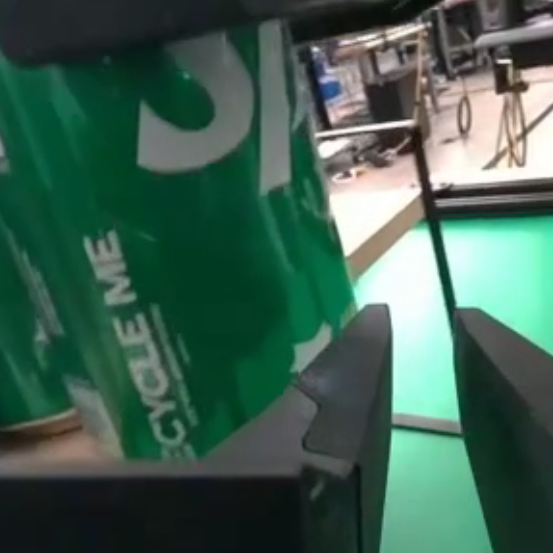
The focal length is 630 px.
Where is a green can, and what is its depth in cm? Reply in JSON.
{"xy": [153, 168], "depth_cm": 10.6}
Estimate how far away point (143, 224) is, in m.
0.107
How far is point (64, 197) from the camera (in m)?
0.104
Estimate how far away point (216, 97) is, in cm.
10.7
